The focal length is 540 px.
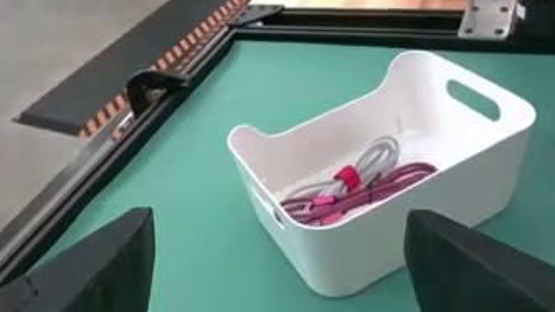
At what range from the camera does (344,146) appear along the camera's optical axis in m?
0.505

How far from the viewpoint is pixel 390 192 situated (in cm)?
43.6

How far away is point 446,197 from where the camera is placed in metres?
0.375

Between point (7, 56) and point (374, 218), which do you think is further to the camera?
point (7, 56)

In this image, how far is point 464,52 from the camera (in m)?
0.604

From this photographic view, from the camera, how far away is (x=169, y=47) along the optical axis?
8.493 ft

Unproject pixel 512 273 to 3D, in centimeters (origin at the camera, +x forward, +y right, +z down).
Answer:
(7.9, 3.3, 1.7)

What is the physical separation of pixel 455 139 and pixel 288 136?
5.64 inches

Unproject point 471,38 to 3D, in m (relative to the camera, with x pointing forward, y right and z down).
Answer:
(0.594, 0.209, -0.128)

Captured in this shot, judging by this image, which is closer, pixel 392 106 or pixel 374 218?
pixel 374 218

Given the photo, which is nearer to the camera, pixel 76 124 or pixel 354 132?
pixel 354 132

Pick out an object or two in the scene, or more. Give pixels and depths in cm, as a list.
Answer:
- bin (387,172): 46.3 cm

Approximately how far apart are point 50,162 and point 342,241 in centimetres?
193.9

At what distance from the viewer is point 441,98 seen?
0.482 m

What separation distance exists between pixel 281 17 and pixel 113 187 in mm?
344

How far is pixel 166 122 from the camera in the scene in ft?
2.006

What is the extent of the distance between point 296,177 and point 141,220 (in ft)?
1.291

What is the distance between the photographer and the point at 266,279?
42.8 centimetres
